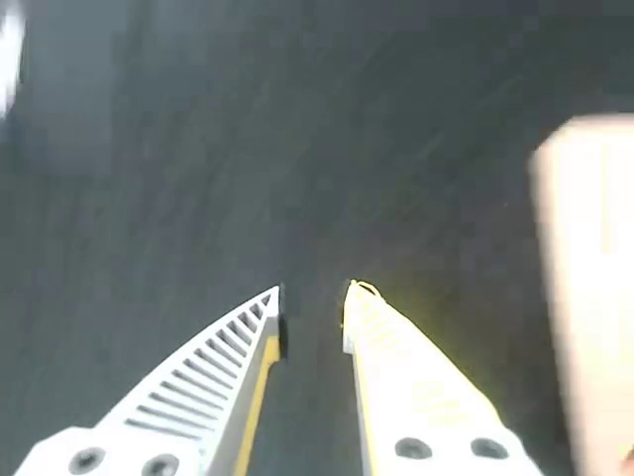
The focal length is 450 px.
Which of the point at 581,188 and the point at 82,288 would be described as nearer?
the point at 581,188

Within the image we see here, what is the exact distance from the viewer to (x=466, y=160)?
0.716 feet

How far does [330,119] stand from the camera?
248 mm

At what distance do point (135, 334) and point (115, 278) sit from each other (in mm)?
35

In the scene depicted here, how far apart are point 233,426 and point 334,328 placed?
0.113m

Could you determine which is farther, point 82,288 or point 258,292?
point 82,288

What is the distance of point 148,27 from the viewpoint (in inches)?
13.17

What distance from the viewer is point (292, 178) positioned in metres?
0.237

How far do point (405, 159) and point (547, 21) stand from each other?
109 mm

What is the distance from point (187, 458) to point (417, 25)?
259 millimetres

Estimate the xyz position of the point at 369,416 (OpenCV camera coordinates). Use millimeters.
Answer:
(12, 34, 83)

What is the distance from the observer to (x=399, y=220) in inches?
8.37

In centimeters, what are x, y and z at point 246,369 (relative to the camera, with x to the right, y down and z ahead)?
(-1.3, 3.0, 9.9)

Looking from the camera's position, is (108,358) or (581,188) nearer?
(581,188)

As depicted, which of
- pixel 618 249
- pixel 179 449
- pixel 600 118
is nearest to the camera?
pixel 179 449

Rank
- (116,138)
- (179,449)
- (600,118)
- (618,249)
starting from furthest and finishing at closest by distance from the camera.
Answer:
(116,138)
(600,118)
(618,249)
(179,449)

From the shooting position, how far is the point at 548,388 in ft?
0.551

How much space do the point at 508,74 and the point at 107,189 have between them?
0.755 ft

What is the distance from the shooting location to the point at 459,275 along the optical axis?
0.195 m

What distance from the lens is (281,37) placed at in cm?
29.7

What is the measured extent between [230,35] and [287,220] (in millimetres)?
161

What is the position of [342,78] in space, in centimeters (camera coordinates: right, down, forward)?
(2.1, -8.9, 26.1)

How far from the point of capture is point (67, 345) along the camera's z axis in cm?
22.4
